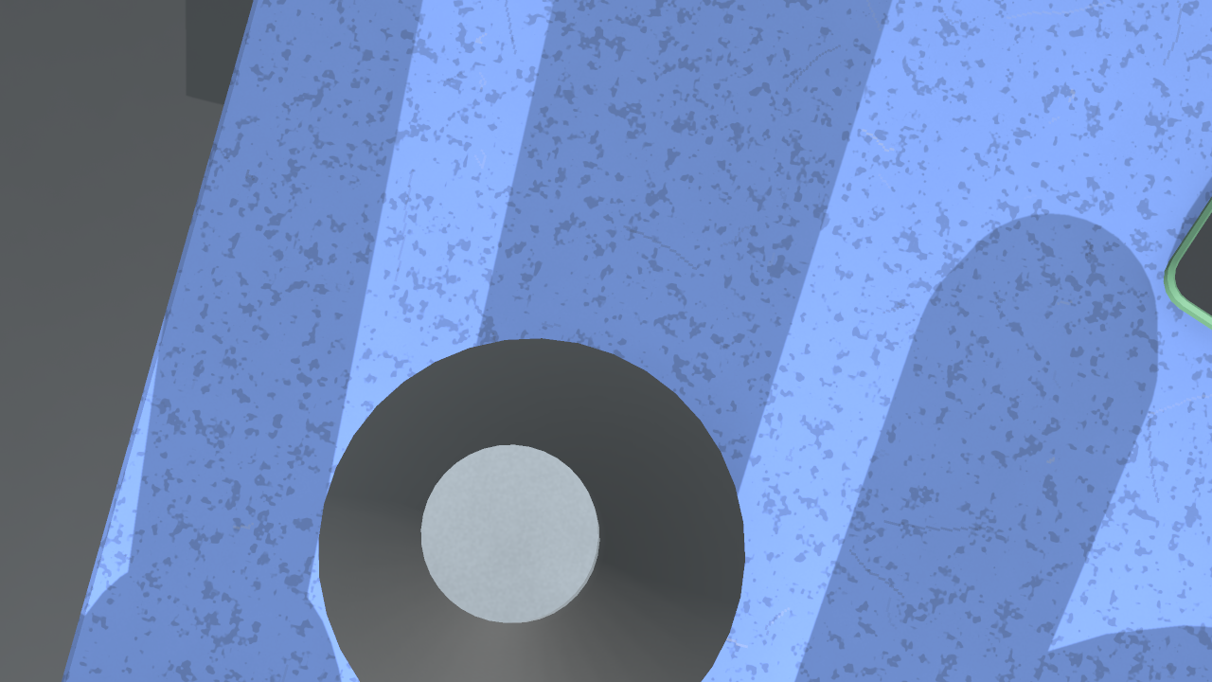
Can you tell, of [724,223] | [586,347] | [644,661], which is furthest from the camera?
[724,223]

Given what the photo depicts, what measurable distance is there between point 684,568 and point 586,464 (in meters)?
0.035

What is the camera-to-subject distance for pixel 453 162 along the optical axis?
2.241 ft

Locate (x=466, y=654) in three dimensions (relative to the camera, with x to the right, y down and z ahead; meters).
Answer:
(-0.026, 0.058, 0.393)

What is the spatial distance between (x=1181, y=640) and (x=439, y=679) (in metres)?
0.332

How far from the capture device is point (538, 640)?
1.261 ft

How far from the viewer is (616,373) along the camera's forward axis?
1.414 ft

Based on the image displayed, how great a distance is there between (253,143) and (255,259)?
38 millimetres

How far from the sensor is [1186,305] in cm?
66.7

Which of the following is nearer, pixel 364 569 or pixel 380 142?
pixel 364 569

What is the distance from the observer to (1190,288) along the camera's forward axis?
0.666 m

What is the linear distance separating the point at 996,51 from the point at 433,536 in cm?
38.6

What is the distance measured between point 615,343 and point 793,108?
3.78 inches

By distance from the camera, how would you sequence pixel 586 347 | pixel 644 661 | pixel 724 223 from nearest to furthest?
pixel 644 661, pixel 586 347, pixel 724 223

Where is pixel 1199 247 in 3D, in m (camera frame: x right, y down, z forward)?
(0.188, -0.030, 0.668)

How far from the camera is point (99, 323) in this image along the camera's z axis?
1.400m

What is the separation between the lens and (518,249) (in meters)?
0.679

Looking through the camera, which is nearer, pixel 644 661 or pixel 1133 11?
pixel 644 661

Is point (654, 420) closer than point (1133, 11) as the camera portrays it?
Yes

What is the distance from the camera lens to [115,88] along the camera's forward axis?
142.1 cm

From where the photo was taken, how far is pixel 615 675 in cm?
40.6

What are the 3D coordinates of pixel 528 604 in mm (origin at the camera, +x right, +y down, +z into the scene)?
(-13, 44, 355)

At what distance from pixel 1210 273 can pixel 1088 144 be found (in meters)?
0.057
